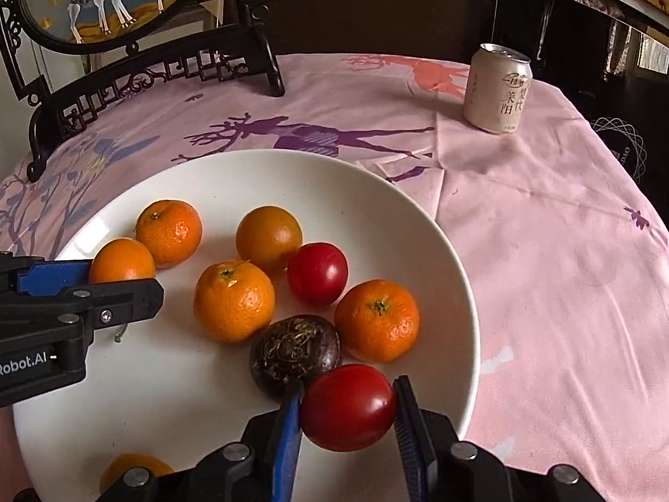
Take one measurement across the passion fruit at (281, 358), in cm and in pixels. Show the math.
Actual span ≈ 4.1 cm
Opposite edges: (251, 374), (336, 330)
Span in pixels = √((336 − 251)² + (374 − 330)²) = 96 px
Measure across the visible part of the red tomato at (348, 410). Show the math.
Actual span ≈ 2.8 cm
Opposite edges: (334, 369), (361, 449)
Span in pixels = √((361 − 334)² + (449 − 369)²) = 84 px
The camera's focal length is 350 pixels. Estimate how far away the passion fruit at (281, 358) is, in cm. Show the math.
Distance from the camera = focal length × actual span ÷ span in pixels = 350 × 4.1 ÷ 96 = 14.9 cm
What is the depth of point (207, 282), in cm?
14.6
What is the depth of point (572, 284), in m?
0.19
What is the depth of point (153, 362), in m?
0.16
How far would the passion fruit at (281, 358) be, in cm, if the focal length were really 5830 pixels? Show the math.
Distance from the camera = focal length × actual span ÷ span in pixels = 5830 × 4.1 ÷ 96 = 249.0 cm
